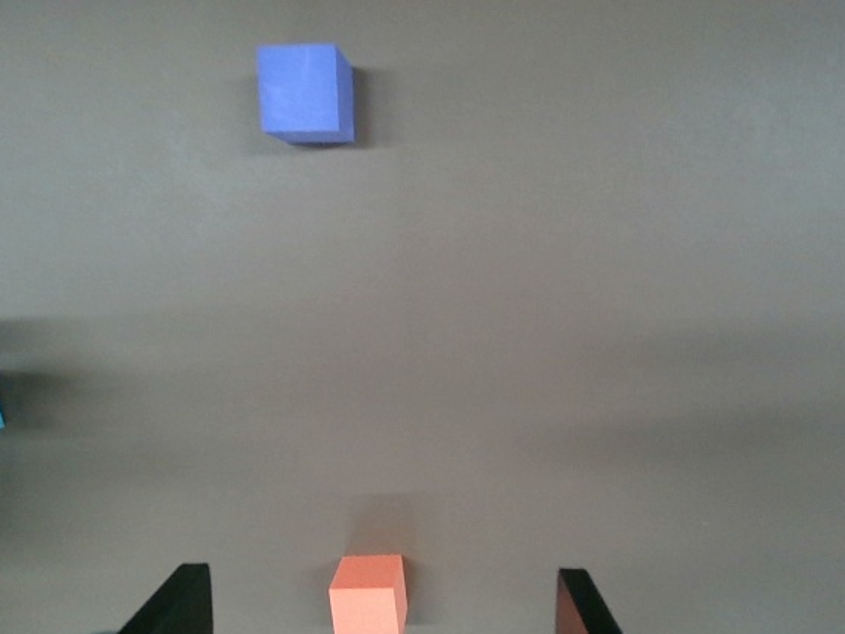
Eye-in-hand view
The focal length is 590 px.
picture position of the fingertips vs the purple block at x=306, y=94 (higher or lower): Lower.
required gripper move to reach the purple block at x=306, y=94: Left 7.5 cm, then up 22.7 cm, then forward 29.3 cm.
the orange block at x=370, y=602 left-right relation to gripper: Left.
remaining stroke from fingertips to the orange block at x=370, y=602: 34.4 cm.
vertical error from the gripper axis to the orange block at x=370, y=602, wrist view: Down 19.6 cm.
